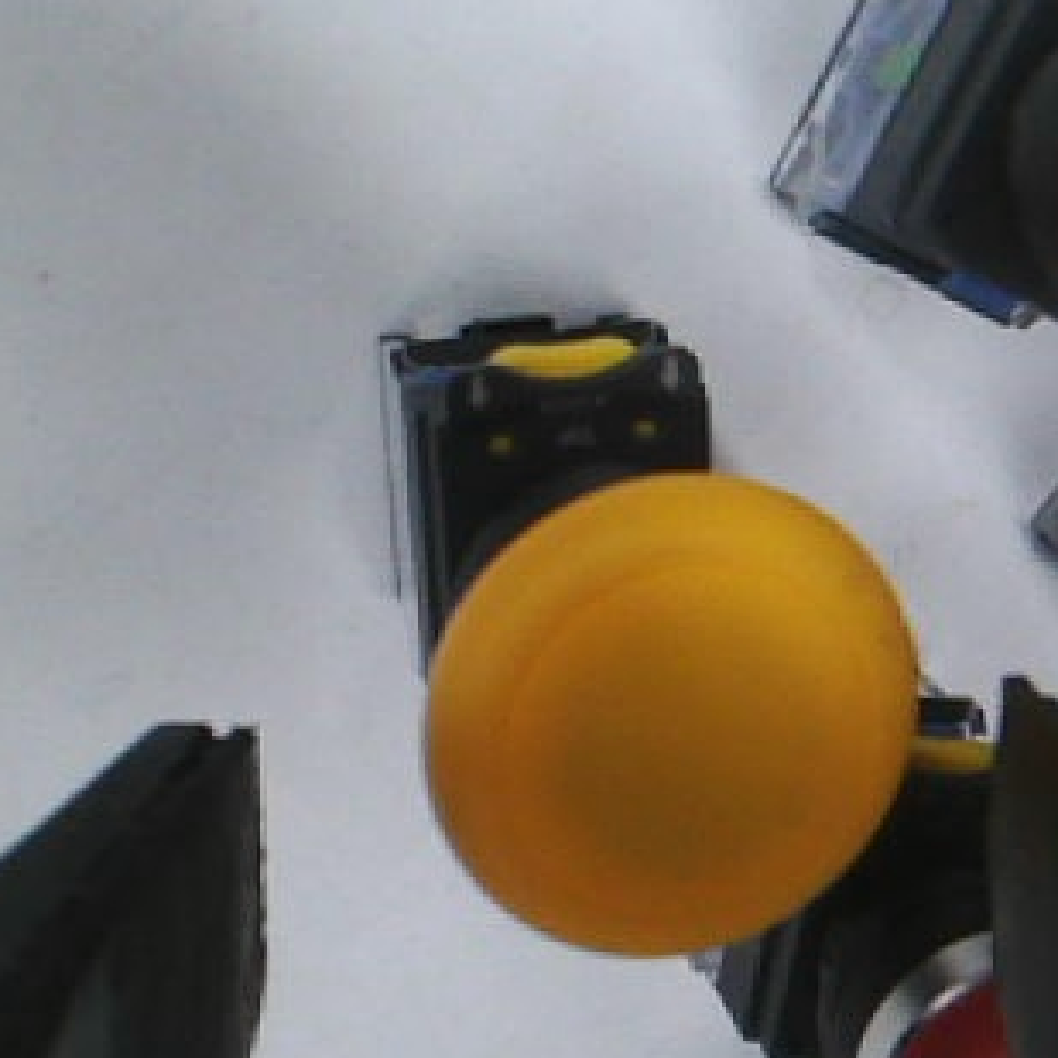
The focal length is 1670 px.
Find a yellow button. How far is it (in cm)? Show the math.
Position in the image: (672, 713)
Edge pixels: (429, 715), (915, 715)
Size in pixels = 915 - 429 = 486 px
Actual size: about 3.8 cm
Depth = focal length * actual size / size in pixels = 1670 * 3.8 / 486 = 13.1 cm
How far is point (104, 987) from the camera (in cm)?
8.7
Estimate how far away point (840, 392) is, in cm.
20.6
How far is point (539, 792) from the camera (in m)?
0.125
